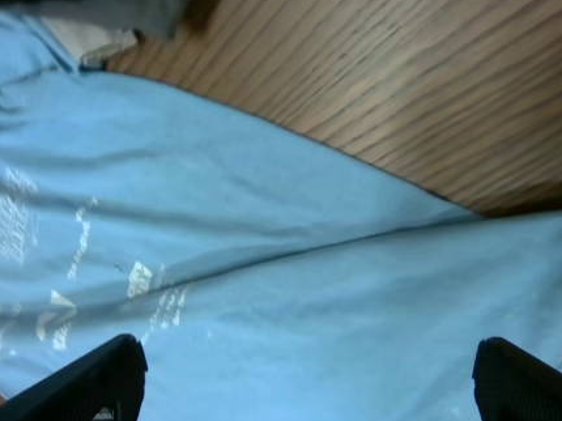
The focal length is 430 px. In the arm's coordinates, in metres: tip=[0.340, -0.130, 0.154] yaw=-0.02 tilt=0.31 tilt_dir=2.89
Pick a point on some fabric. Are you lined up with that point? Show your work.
Fabric: pixel (113, 209)
Spot straight below the gripper: (397, 168)
Error right in the picture ≈ -0.210 m
Error up in the picture ≈ -0.051 m
Picture right, in the arm's axes = (cos(yaw), sin(yaw)) = (cos(-0.02), sin(-0.02)) = (1.000, -0.020)
Picture up, in the arm's axes = (-sin(yaw), cos(yaw)) = (0.020, 1.000)
Move = error right × picture right + error up × picture up = -0.210 × (1.000, -0.020) + (-0.051) × (0.020, 1.000) = (-0.211, -0.047) m
Target = tip + move = (0.340, -0.130) + (-0.211, -0.047) = (0.129, -0.177) m
Length of the move = √((-0.211)² + (-0.047)²) = 0.216 m
Lined up (within 0.02 m)? 0.216 ≥ 0.02, so no
